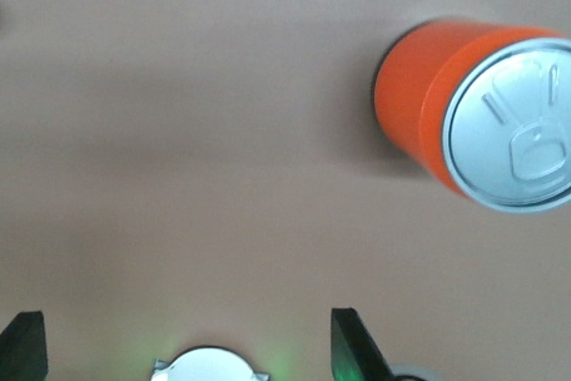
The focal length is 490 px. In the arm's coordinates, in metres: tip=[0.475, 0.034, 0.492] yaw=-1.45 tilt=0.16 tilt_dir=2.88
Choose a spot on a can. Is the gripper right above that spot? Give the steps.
Can: pixel (500, 114)
Where the gripper would land: (231, 86)
Gap right in the picture ≈ 0.248 m
Gap up in the picture ≈ 0.005 m, ignoring height (the point only appears below the landing spot because of the viewpoint)
Picture right, in the arm's axes = (cos(yaw), sin(yaw)) = (cos(-1.45), sin(-1.45)) = (0.121, -0.993)
Picture up, in the arm's axes = (-sin(yaw), cos(yaw)) = (0.993, 0.121)
Move = gap right * picture right + gap up * picture up = 0.248 * (0.121, -0.993) + 0.005 * (0.993, 0.121) = (0.035, -0.246) m
New position = tip + move = (0.475, 0.034) + (0.035, -0.246) = (0.510, -0.212) m
Distance to move = sqrt(0.035^2 + (-0.246)^2) = 0.248 m
Lined up (within 0.02 m)? 0.248 >= 0.02, so no
